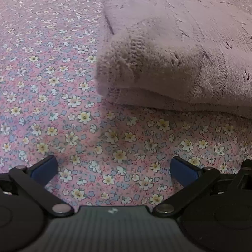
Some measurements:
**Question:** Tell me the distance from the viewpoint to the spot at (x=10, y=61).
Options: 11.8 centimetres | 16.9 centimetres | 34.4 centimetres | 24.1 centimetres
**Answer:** 16.9 centimetres

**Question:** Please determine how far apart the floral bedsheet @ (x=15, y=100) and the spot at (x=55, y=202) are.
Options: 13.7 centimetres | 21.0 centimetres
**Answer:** 13.7 centimetres

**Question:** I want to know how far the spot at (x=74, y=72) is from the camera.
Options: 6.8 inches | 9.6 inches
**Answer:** 6.8 inches

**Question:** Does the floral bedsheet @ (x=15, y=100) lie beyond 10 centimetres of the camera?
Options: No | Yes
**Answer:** Yes

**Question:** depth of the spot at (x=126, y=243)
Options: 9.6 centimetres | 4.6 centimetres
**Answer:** 4.6 centimetres

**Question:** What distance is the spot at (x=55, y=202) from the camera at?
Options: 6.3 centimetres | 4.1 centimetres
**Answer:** 6.3 centimetres

